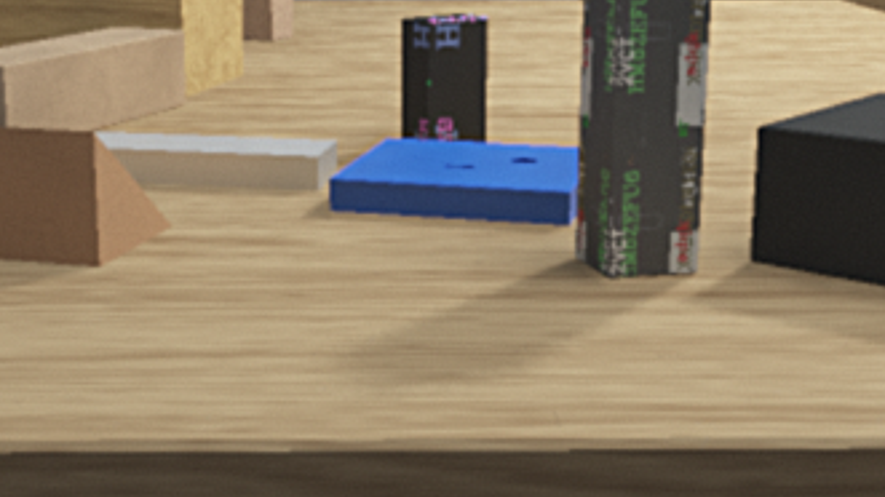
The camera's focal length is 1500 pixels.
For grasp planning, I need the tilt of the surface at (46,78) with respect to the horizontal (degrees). 90
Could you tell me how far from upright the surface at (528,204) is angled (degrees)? 2
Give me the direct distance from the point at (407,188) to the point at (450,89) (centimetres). 13.4
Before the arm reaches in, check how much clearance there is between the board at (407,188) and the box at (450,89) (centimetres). 3.7
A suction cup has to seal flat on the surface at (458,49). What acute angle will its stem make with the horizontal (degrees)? 0
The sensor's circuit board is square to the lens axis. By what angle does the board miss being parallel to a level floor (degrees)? 76
